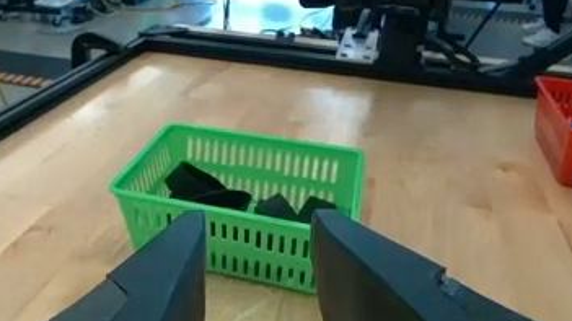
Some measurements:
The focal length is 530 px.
fingertip distance (the green basket at (261,163)):
290 millimetres.
